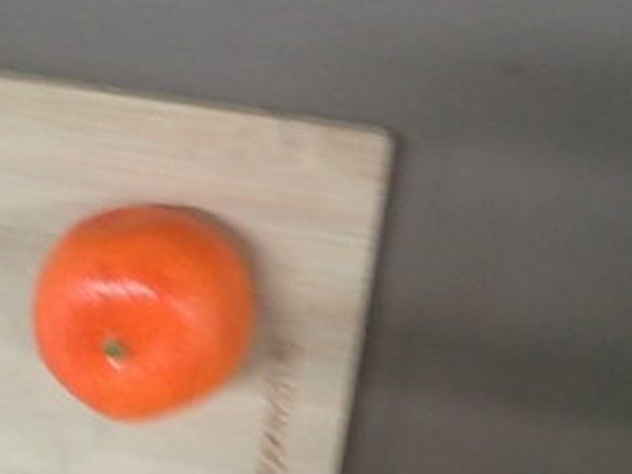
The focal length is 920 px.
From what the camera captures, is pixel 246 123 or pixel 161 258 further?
pixel 246 123

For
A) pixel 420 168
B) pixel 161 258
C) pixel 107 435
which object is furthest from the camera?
pixel 107 435

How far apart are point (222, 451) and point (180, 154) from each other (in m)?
0.124

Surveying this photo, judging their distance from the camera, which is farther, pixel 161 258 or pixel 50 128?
pixel 50 128

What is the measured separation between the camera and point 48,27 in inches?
13.26

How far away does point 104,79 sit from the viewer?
1.118ft

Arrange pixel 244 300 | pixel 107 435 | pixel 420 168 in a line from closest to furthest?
pixel 244 300 → pixel 420 168 → pixel 107 435

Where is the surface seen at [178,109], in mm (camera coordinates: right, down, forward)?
(-50, -46, 332)

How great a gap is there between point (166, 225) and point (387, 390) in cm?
11.6

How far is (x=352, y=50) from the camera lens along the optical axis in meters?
0.328

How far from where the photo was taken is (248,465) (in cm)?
37.1

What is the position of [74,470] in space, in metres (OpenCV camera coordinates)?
(-0.103, 0.100, 0.381)

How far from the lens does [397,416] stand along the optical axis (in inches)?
14.54

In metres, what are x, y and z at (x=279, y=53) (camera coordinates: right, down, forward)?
(-0.013, -0.065, 0.331)

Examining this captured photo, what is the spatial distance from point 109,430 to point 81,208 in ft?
0.312

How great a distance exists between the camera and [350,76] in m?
0.331

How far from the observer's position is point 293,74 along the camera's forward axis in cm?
33.3

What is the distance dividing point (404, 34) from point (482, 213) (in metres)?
0.071

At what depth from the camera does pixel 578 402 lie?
0.360 metres

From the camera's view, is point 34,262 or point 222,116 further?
point 34,262

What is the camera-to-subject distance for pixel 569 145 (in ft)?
1.086

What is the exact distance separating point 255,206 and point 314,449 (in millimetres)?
103

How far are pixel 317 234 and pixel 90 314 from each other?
90 mm
